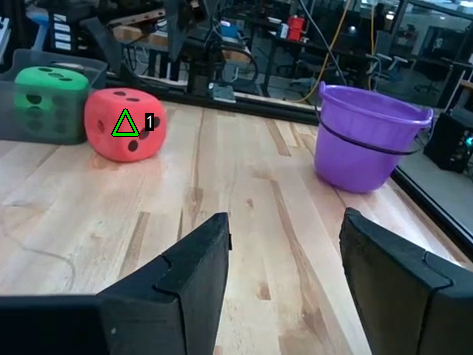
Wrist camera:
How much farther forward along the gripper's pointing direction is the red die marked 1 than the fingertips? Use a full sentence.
In the gripper's forward direction, the gap from the tips to the red die marked 1 measures 30.6 cm.
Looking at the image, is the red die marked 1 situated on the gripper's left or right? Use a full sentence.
In the photo, the red die marked 1 is found to the left of the gripper.
